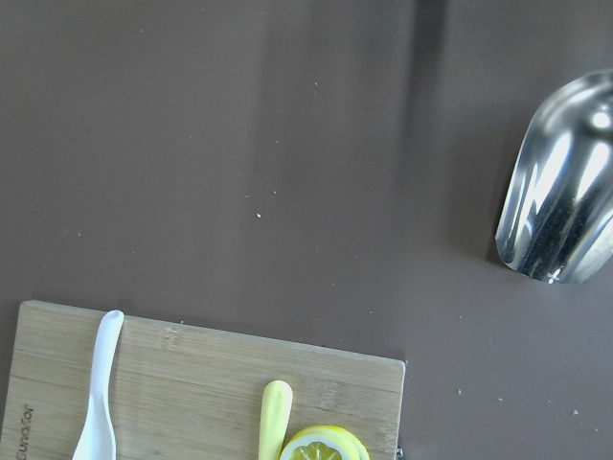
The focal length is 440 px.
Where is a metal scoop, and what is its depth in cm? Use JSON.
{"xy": [554, 234], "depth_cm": 30.9}
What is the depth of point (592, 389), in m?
0.32
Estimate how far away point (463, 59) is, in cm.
34.9
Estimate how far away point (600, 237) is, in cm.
30.2
